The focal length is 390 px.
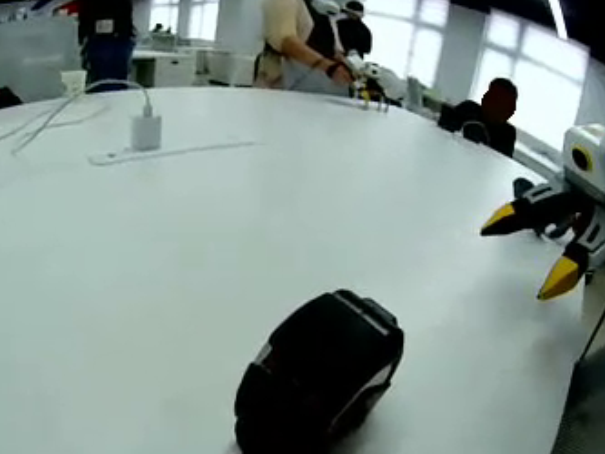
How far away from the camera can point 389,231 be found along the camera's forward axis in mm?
470

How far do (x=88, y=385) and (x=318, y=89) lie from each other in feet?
5.34

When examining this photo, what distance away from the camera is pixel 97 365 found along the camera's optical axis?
195 mm

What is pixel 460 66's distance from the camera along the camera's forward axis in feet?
16.21

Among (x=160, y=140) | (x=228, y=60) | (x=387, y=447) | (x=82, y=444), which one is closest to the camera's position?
(x=82, y=444)

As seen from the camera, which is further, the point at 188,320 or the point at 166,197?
the point at 166,197

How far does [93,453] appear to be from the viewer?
14.6cm

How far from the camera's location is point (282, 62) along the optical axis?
153.9 centimetres

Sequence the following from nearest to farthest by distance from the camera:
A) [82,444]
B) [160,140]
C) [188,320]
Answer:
[82,444], [188,320], [160,140]

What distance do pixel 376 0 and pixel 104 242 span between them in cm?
653.5

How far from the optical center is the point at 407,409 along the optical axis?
0.23 meters

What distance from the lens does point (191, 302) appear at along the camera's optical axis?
270 mm

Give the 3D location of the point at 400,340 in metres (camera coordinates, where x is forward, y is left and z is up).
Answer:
(0.165, -0.046, -0.049)

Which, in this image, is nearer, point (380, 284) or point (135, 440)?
point (135, 440)

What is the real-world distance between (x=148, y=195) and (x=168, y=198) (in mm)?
25

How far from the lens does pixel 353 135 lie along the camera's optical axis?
0.94 metres

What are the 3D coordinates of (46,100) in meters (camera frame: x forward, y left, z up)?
(0.858, 0.671, 0.391)

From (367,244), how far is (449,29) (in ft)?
19.05

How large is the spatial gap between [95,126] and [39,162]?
0.705 feet

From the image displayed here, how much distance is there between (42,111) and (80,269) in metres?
0.72

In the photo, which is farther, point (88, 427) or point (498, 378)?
point (498, 378)

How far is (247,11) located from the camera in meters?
5.62

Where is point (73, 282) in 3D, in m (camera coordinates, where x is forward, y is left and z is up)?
(0.256, 0.175, -0.037)
